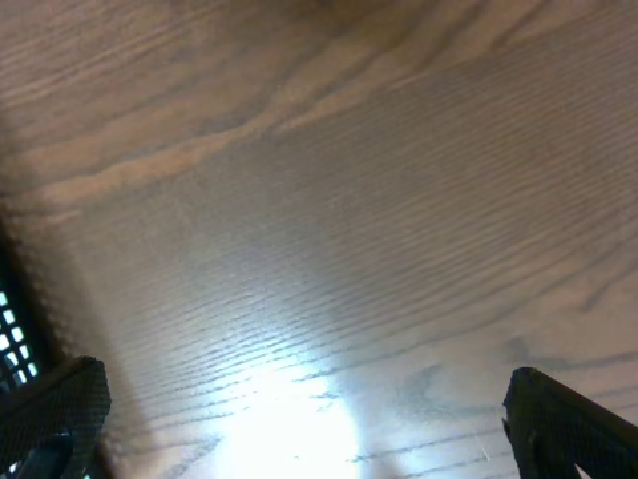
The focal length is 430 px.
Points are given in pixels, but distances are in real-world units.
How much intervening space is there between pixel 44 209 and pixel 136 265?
7.1 centimetres

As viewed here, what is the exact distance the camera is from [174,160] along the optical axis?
0.903 feet

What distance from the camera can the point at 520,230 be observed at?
28.1 cm

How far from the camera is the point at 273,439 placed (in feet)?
0.99

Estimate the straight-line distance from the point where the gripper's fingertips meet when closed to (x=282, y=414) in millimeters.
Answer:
222

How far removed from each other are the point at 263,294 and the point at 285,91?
0.433ft

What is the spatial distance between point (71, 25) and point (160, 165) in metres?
0.10

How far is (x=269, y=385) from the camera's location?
0.29 meters

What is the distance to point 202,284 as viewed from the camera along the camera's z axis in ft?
0.94

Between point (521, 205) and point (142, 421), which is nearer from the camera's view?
point (521, 205)

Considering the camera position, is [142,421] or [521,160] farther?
[142,421]

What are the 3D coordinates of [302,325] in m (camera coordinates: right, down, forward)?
(-0.011, 0.057, 0.290)

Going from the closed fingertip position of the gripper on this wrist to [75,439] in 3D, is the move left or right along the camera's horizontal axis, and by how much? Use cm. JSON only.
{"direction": "left", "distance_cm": 4.4}

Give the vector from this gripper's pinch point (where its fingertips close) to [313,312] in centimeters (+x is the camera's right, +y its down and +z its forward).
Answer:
(-0.1, 1.4, 19.4)

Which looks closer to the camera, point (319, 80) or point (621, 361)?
point (319, 80)

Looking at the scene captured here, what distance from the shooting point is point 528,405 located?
0.09 metres

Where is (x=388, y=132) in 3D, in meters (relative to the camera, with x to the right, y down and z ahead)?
(0.044, -0.067, 0.273)

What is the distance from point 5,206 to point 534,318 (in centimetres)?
36.0

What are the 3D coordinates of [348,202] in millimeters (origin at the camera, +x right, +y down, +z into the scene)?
(19, -24, 279)

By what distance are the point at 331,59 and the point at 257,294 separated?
158 millimetres

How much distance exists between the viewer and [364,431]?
0.30 metres

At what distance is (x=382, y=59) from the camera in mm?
267

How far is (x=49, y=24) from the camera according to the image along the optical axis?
0.865 ft

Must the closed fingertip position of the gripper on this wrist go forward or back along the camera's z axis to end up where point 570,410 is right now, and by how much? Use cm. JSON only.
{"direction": "back", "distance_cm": 2.0}
